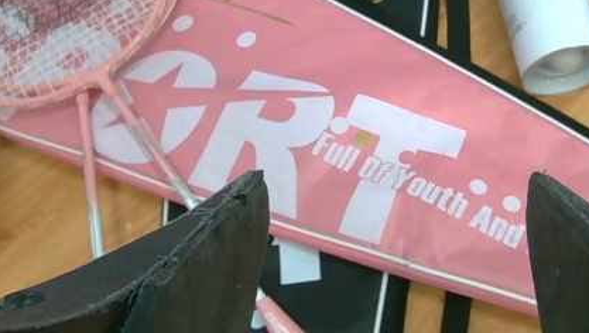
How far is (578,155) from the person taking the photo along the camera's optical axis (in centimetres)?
38.5

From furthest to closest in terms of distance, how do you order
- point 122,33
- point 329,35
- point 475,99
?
1. point 122,33
2. point 329,35
3. point 475,99

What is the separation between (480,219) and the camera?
376 millimetres

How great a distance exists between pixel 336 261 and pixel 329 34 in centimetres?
17.7

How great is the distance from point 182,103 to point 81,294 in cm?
39.3

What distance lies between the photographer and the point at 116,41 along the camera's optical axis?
507mm

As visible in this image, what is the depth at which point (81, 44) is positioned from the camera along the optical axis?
523mm

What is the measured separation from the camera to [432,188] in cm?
39.1

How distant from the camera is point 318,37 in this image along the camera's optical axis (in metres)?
0.471

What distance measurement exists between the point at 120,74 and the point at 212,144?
0.112 meters

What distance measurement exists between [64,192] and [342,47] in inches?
9.18

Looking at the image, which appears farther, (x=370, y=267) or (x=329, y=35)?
(x=329, y=35)

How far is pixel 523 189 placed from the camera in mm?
385

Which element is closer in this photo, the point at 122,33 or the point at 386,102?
the point at 386,102

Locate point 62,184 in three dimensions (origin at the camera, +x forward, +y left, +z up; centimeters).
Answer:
(49.5, 17.0, -1.2)

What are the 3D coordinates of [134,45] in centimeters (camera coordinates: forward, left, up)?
(49.2, 12.1, 9.4)

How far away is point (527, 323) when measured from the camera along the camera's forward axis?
364 mm

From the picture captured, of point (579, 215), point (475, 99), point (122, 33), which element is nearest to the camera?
point (579, 215)

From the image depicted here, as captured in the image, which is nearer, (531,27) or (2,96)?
(531,27)

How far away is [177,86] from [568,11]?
292mm

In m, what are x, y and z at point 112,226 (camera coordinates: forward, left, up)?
(0.465, 0.126, -0.041)

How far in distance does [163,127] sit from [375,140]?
155mm

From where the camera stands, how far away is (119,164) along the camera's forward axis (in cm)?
46.0
